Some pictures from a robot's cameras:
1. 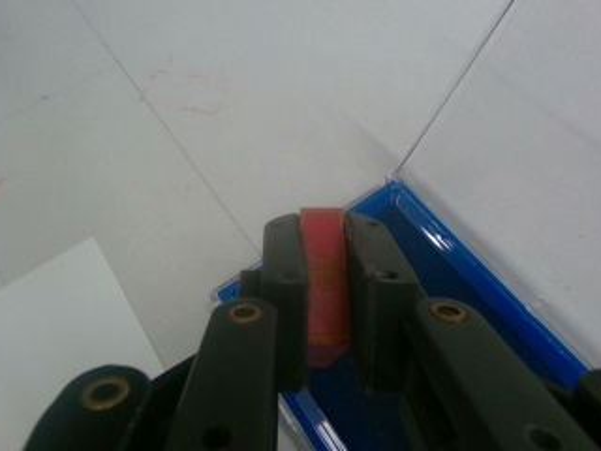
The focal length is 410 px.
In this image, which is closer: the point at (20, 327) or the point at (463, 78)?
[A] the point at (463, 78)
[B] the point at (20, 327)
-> B
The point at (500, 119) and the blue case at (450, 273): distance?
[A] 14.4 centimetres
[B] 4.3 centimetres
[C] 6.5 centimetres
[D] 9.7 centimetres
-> D
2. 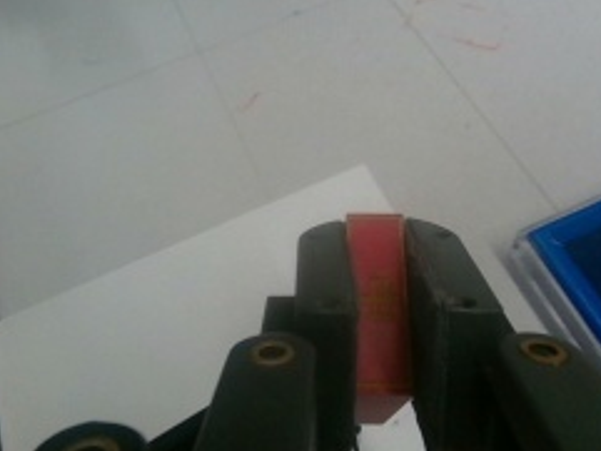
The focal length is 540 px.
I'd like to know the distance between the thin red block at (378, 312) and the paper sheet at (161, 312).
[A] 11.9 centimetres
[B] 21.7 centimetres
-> A
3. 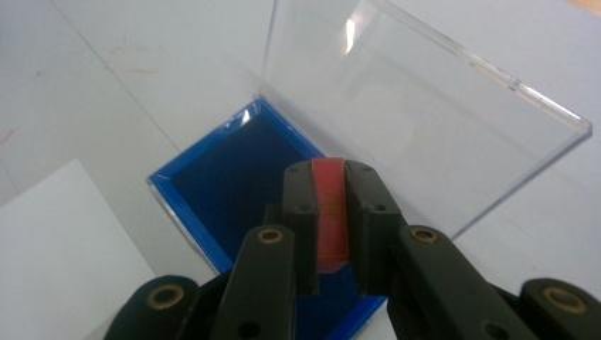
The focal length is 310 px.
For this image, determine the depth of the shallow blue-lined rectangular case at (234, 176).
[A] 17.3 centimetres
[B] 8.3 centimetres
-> A
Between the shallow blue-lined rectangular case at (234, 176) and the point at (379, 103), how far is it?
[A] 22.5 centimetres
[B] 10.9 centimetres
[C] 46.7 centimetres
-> B
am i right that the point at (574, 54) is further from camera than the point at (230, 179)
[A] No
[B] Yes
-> B
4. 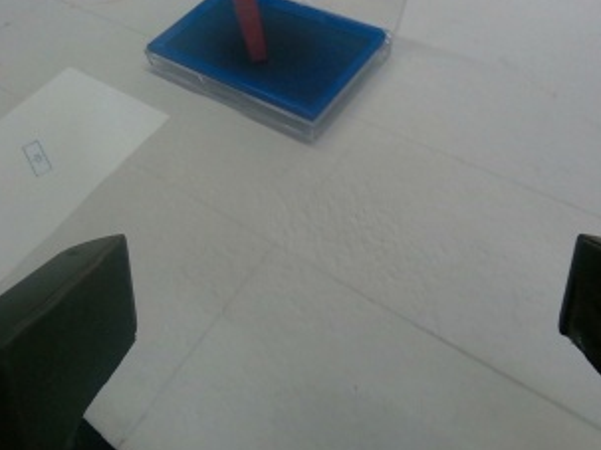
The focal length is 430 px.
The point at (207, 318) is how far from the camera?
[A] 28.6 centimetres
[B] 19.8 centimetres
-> B
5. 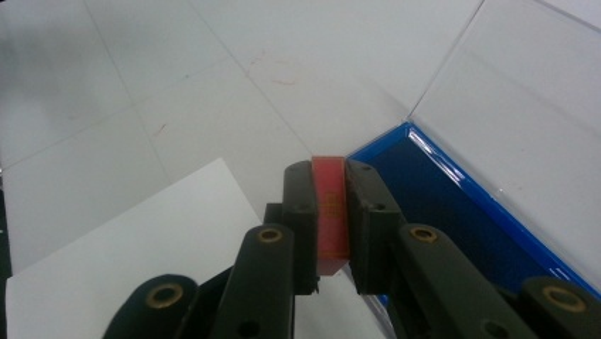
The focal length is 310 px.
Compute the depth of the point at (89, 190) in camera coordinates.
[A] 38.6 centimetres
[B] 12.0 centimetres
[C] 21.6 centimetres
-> C
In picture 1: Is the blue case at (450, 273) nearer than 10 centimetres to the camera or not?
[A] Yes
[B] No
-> B
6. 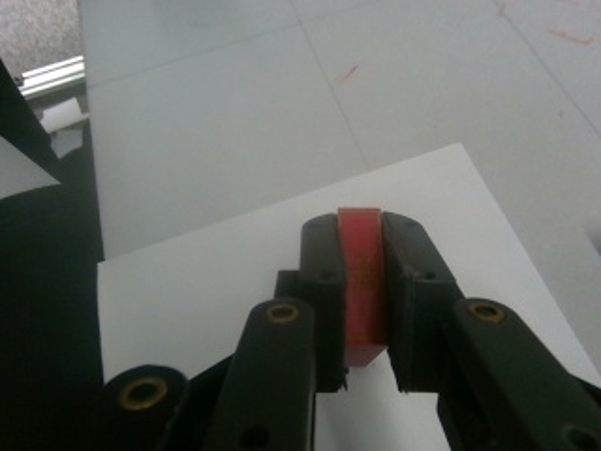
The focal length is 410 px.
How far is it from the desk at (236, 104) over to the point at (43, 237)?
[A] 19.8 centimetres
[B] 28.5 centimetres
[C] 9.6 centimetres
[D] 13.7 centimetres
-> C
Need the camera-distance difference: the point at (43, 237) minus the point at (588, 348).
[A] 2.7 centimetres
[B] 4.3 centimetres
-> B
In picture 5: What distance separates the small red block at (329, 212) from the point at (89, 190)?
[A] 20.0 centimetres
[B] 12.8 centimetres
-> A
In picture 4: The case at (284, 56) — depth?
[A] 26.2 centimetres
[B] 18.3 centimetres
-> A
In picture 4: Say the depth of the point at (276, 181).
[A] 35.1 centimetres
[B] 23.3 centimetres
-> B
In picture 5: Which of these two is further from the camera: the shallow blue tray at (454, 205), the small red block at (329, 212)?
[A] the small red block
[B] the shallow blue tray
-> B
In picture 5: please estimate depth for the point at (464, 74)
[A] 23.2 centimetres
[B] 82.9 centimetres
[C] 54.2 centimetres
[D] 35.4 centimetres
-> A
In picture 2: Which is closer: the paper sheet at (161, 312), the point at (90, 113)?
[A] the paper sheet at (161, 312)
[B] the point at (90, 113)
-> A
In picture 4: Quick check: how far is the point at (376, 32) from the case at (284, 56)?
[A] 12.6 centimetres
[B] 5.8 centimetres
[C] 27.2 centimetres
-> B
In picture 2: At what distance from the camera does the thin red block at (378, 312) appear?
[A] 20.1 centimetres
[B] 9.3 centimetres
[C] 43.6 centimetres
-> B
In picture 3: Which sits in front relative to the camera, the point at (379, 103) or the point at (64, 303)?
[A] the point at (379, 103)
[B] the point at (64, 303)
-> B
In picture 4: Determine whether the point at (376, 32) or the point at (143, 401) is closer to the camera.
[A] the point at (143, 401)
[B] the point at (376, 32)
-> A
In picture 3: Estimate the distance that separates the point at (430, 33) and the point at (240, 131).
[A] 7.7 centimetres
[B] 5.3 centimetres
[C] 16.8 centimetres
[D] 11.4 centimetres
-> C
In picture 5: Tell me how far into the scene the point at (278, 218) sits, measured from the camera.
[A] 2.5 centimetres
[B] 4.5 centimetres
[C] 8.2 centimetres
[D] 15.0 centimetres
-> C
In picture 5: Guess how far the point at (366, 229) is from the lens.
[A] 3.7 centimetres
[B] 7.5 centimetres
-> B
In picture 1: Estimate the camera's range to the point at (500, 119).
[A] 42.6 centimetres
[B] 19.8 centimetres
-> B
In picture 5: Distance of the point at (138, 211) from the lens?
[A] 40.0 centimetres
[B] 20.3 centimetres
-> B
